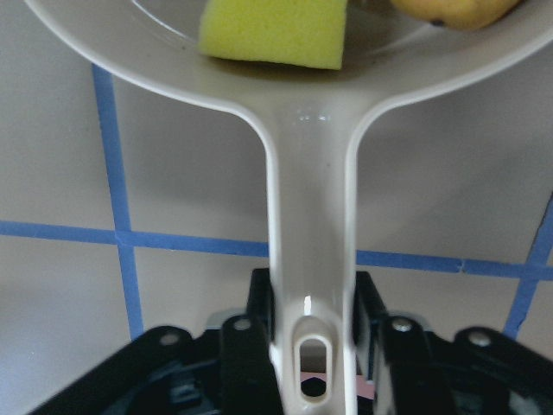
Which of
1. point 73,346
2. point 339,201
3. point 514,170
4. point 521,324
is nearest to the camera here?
point 339,201

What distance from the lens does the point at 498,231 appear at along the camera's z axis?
8.43 inches

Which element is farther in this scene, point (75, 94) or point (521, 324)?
point (521, 324)

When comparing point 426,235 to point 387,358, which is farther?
point 426,235

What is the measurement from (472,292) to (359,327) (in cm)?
12.9

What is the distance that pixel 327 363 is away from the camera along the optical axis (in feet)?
0.472

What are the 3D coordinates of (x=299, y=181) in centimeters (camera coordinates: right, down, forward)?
(0.7, -0.9, 14.3)

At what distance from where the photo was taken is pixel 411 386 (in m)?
0.081

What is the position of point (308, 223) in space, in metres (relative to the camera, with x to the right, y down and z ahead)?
(0.010, 0.006, 0.144)

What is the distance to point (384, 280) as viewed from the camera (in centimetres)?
22.8

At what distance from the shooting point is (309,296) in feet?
0.480

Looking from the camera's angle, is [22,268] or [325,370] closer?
[325,370]

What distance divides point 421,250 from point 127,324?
0.606ft

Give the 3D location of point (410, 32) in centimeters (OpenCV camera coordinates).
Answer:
(5.6, -7.4, 17.1)

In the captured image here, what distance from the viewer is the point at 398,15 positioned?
0.557 ft

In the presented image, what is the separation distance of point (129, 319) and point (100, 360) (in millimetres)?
42

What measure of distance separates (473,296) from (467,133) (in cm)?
9.5

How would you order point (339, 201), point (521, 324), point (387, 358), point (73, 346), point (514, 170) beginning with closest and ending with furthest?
point (387, 358), point (339, 201), point (514, 170), point (521, 324), point (73, 346)

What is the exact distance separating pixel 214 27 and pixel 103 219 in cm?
13.2

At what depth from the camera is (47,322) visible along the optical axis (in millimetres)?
258

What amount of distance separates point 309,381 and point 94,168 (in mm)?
157

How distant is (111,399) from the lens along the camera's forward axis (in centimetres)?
8.1

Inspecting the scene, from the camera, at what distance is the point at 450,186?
0.207 metres
